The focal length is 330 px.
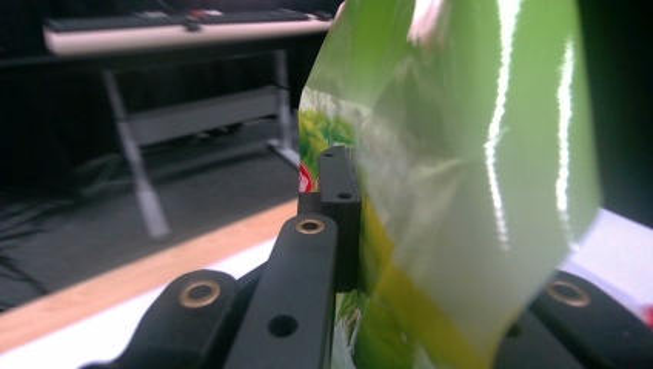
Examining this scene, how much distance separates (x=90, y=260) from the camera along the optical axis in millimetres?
1220

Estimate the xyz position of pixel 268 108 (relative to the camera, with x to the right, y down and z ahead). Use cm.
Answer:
(-29.7, -40.0, 176.6)

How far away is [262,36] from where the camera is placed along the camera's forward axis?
1.054m

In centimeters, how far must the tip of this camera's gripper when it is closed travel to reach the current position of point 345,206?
2.8

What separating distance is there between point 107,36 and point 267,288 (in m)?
1.180

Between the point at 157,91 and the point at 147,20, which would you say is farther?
the point at 157,91

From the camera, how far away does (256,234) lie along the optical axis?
0.408m

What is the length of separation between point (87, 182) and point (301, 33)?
4.139ft

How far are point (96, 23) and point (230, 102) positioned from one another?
2.049ft

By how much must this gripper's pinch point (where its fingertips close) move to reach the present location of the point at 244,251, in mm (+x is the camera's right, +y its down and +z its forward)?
(-99, 68, 253)

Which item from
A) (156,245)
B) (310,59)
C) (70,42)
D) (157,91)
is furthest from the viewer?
(310,59)

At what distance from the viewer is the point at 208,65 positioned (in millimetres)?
1790

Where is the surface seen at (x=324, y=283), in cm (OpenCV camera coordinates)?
(0.0, 1.8, 6.1)

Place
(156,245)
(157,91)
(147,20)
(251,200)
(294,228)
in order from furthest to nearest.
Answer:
1. (157,91)
2. (251,200)
3. (156,245)
4. (147,20)
5. (294,228)

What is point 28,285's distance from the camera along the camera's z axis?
1115 mm

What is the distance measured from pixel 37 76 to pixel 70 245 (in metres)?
0.824

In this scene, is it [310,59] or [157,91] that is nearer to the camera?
[157,91]

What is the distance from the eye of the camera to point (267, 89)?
5.604ft

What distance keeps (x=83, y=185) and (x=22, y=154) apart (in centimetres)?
32.4

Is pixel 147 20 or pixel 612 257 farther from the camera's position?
pixel 147 20

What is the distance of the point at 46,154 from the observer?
4.169 feet

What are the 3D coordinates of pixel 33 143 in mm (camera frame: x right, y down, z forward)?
(-1096, -151, 1242)

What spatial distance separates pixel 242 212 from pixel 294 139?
77.4cm

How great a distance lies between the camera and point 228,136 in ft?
6.947

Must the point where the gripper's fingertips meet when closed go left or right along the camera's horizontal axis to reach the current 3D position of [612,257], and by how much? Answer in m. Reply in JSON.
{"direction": "right", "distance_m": 0.306}

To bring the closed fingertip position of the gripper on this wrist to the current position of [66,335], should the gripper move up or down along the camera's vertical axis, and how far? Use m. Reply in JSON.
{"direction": "down", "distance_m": 0.121}

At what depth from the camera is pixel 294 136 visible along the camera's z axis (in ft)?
7.063
